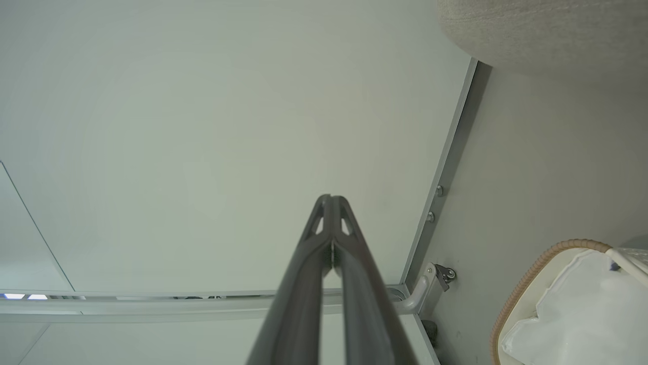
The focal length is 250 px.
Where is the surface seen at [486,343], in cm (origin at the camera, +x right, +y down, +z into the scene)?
(40.7, 40.2, 60.3)

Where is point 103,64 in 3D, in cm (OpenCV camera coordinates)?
(-46.4, -24.7, 50.2)

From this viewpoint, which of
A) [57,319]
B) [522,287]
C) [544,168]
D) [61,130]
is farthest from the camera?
[57,319]

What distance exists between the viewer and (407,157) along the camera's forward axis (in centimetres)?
68.9

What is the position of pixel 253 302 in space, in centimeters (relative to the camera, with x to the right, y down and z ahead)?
(-22.8, 39.4, 80.7)

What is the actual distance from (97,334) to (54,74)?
67.9cm

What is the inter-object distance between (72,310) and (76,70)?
689 millimetres

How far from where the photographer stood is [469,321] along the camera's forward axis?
67.1cm

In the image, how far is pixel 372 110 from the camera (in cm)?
61.8

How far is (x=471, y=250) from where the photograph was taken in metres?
0.678

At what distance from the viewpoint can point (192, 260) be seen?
773mm

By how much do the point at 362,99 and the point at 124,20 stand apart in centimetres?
52.4

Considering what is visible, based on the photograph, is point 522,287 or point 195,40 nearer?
point 522,287

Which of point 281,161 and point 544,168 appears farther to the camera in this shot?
point 281,161

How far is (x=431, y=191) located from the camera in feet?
2.466

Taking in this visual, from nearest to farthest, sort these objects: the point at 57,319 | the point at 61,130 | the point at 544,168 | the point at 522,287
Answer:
the point at 522,287 → the point at 544,168 → the point at 61,130 → the point at 57,319

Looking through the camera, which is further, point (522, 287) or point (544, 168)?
point (544, 168)

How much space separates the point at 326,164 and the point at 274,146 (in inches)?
5.74

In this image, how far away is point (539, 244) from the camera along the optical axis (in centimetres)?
48.1

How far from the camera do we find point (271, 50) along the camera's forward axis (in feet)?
1.760

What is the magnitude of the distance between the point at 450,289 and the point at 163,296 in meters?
0.944

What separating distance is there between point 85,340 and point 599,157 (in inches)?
48.30

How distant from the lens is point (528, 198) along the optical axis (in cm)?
50.9
